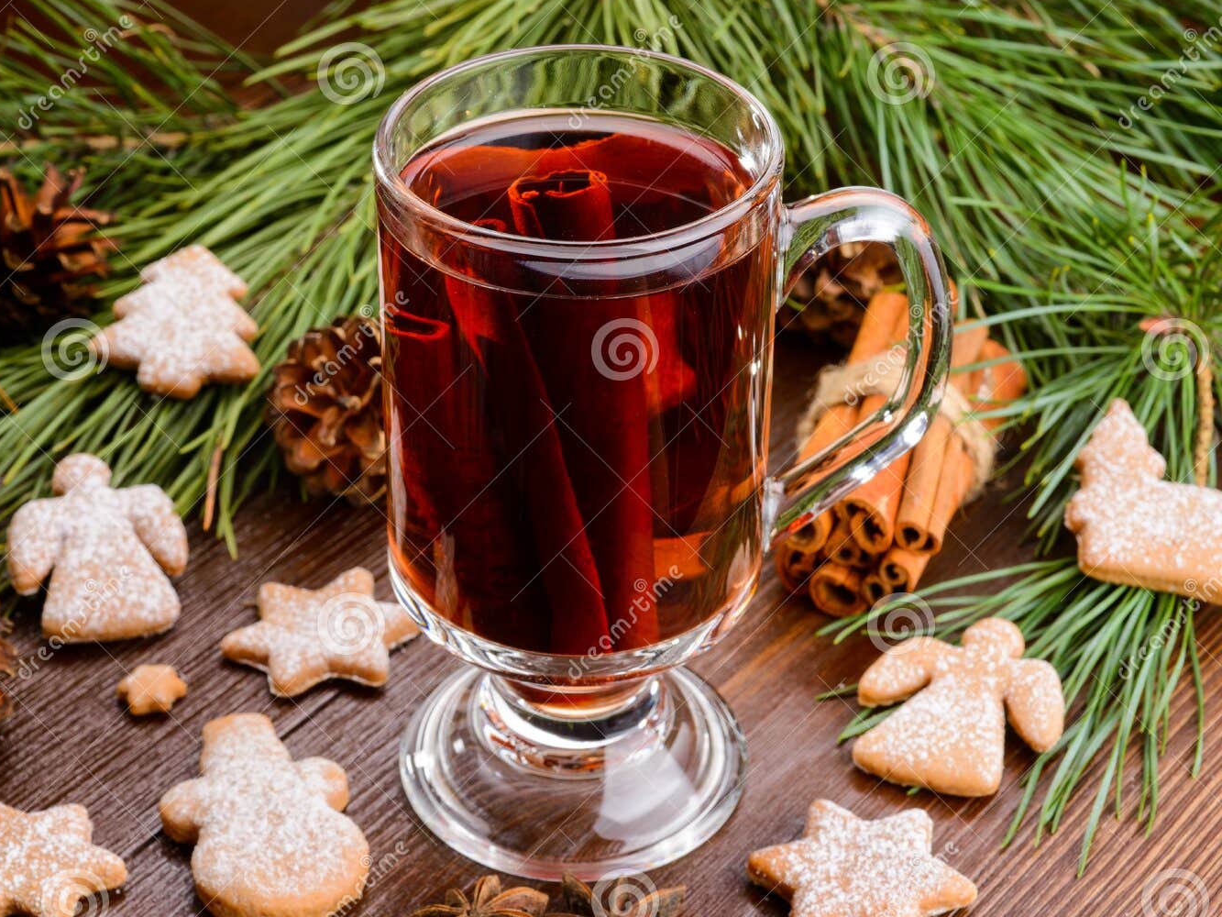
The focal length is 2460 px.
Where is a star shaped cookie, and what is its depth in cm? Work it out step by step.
Position in the image: (860, 880)
Opposite edges: (749, 871), (974, 886)
Apparent span = √((974 - 749)² + (886 - 871)²) = 225 px
Physical span ≈ 4.1 cm
Distance from the camera = focal length · physical span / apparent span = 2460 · 4.1 / 225 = 44.8 cm
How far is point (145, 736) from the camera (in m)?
0.488
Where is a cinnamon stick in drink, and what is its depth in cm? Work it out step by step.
Position in the image: (606, 413)
Opposite edges: (558, 175), (637, 646)
Apparent span = √((637 - 558)² + (646 - 175)²) = 478 px
Physical span ≈ 8.1 cm
Distance from the camera = focal length · physical span / apparent span = 2460 · 8.1 / 478 = 41.7 cm
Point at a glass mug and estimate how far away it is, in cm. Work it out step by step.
Position in the image: (596, 433)
Opposite edges: (561, 873), (625, 51)
Apparent span = √((625 - 561)² + (873 - 51)²) = 824 px
Physical span ≈ 14.5 cm
Distance from the camera = focal length · physical span / apparent span = 2460 · 14.5 / 824 = 43.3 cm
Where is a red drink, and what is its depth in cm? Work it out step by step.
Position in the image: (576, 384)
Opposite edges: (576, 116), (580, 653)
Apparent span = √((580 - 576)² + (653 - 116)²) = 537 px
Physical span ≈ 9.2 cm
Distance from the camera = focal length · physical span / apparent span = 2460 · 9.2 / 537 = 42.1 cm
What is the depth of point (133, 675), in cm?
49.7
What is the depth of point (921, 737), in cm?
47.2
